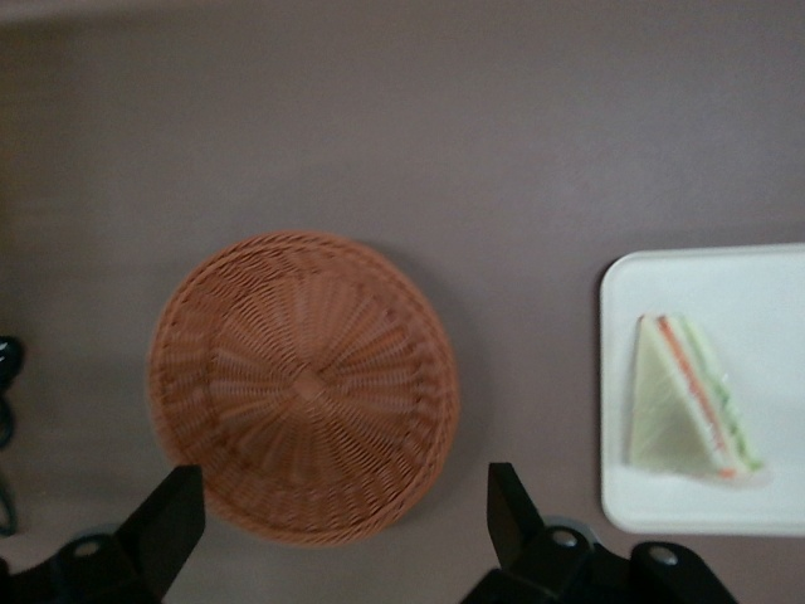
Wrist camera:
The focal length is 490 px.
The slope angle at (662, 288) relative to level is 1 degree.
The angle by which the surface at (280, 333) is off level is 2 degrees.
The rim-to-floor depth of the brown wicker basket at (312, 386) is 4.2 cm.
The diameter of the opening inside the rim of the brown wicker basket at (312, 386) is 27.4 cm.
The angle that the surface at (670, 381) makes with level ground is 3 degrees.
